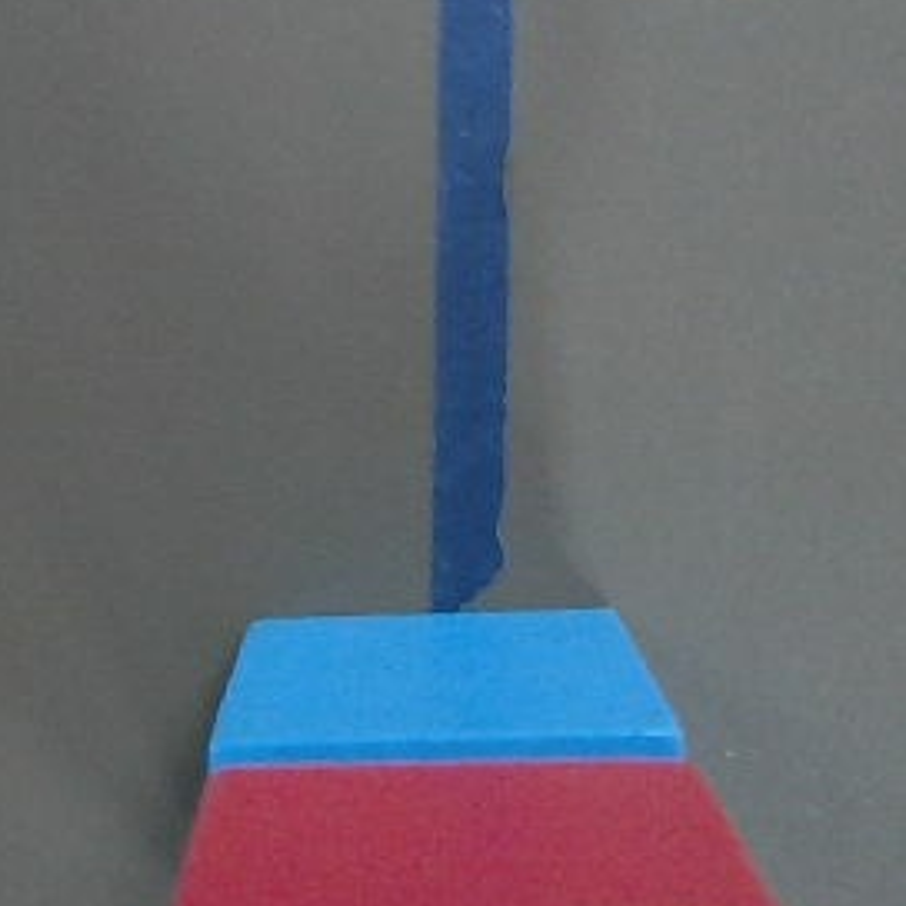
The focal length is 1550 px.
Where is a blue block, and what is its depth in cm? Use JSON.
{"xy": [534, 684], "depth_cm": 18.1}
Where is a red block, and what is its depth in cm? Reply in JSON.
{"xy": [358, 901], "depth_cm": 13.4}
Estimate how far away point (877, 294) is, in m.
0.208
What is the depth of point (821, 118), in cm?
20.8
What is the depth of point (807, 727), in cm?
21.1
